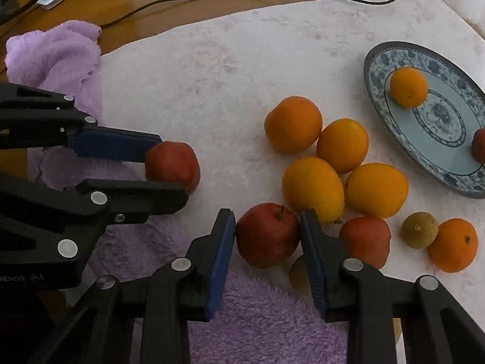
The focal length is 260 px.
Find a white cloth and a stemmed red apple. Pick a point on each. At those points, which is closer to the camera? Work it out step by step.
White cloth: at (194, 80), depth: about 19.4 cm
Stemmed red apple: at (268, 234), depth: about 11.0 cm
Compare the depths: 11.0 < 19.4
Closer to the camera: stemmed red apple
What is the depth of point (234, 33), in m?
0.233
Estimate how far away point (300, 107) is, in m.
0.148
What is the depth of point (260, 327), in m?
0.105
